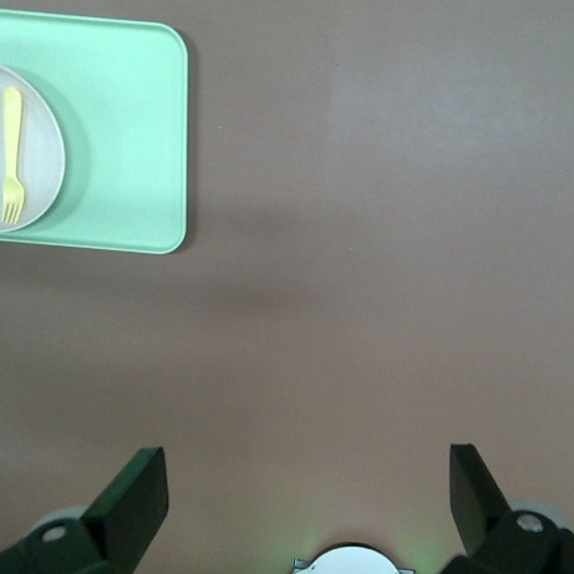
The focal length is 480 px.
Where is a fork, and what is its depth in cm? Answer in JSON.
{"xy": [13, 151], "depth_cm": 57.6}
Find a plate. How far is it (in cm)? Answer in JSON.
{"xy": [42, 163], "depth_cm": 58.1}
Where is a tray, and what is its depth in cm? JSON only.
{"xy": [127, 126], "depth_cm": 57.1}
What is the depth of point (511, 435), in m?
0.660
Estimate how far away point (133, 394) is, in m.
0.661
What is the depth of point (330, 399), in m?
0.654
